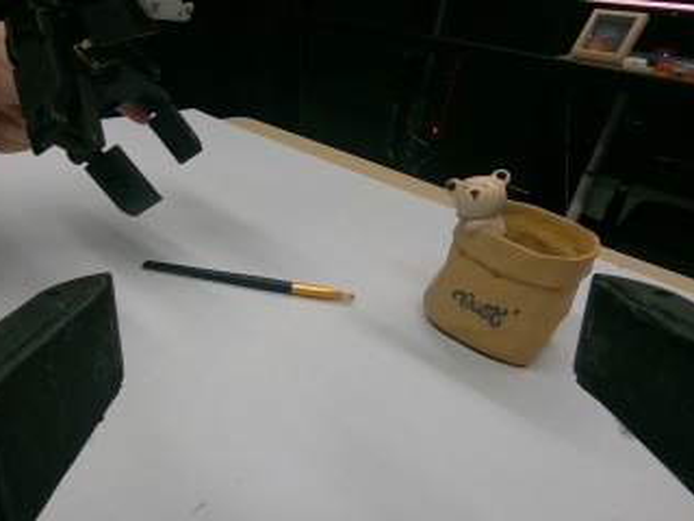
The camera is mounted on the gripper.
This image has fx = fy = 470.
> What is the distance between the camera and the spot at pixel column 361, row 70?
1638 mm
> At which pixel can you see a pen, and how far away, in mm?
column 243, row 281, 322 mm
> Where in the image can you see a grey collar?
not in this picture
